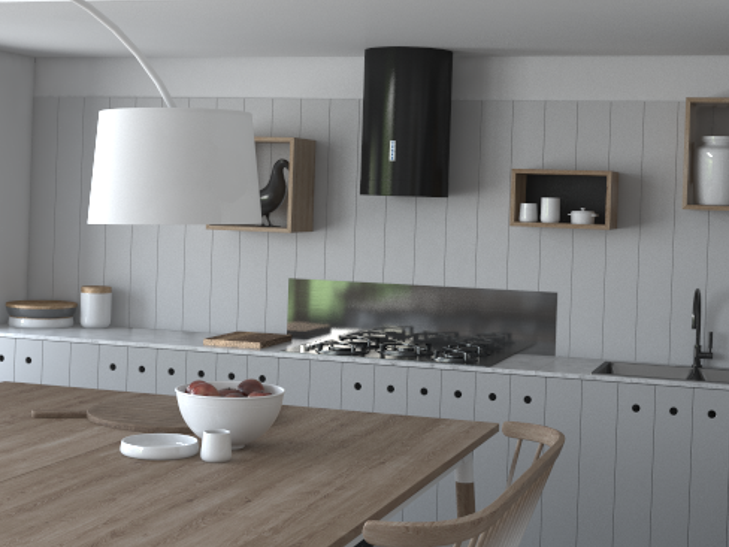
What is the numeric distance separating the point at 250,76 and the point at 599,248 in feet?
6.40

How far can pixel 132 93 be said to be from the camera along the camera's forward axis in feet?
22.4

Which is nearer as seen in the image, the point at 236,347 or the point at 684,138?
the point at 684,138

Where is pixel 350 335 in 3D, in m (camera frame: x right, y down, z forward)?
(-0.07, 0.30, 6.42)

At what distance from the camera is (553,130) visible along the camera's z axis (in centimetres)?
613

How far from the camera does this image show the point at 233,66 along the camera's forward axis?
6.64 meters

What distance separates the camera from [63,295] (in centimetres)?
700

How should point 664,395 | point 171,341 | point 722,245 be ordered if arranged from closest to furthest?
1. point 664,395
2. point 722,245
3. point 171,341

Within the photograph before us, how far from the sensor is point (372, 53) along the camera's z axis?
6.00 meters

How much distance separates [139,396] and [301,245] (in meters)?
2.05

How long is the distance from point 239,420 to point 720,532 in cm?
260

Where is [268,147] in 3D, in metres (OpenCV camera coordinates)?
(-0.48, -0.63, 6.59)

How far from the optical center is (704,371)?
231 inches

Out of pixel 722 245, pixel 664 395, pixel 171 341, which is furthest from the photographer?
pixel 171 341

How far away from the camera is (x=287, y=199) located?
21.5 ft

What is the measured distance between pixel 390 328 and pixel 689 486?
167cm

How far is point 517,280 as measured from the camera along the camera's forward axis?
6220 mm

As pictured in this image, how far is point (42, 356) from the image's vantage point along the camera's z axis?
252 inches

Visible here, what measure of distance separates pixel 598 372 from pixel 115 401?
2.20 m

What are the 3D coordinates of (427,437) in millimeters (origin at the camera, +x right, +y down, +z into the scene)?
(195, 496, 4047)

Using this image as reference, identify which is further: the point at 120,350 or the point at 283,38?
the point at 120,350

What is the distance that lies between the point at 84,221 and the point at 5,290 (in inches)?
21.1

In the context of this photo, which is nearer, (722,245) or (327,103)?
(722,245)
